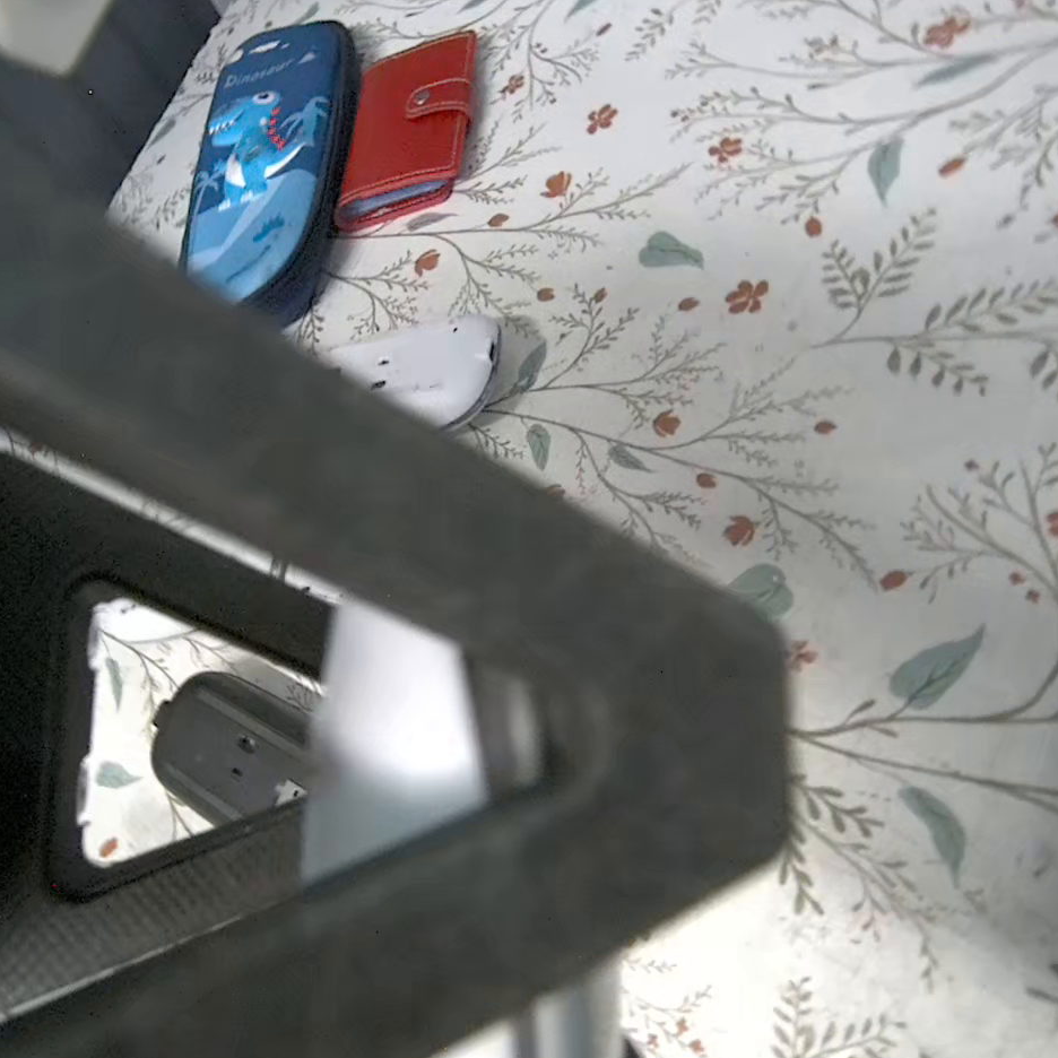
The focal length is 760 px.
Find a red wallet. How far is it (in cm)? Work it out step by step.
Position in the image: (407, 126)
Edges: (394, 221), (429, 42)
Size in pixels = sqrt((429 - 394)^2 + (221 - 42)^2) = 182 px
Actual size ≈ 10.6 cm
Distance = focal length * actual size / size in pixels = 760 * 10.6 / 182 = 44.3 cm
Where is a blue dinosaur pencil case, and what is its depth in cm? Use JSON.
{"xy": [262, 165], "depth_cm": 44.2}
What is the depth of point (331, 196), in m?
0.429
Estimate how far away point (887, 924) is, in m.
0.222
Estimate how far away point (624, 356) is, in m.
0.333
